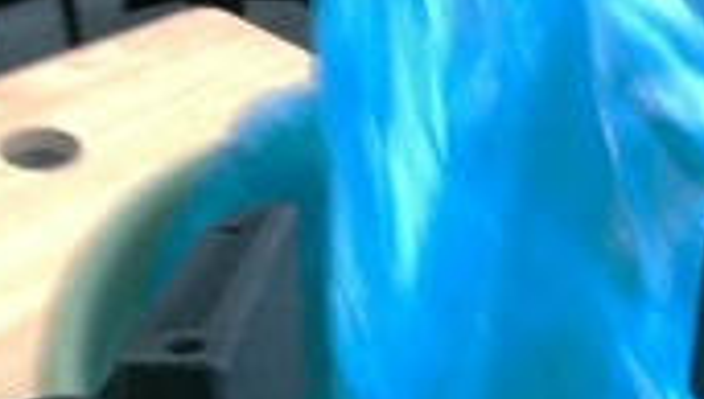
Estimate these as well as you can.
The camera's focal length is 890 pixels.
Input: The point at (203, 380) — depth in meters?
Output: Around 0.075 meters
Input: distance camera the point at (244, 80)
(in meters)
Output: Around 0.702 meters
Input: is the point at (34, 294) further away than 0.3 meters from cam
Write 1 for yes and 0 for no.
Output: 1
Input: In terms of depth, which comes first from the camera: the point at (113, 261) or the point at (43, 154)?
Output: The point at (113, 261)
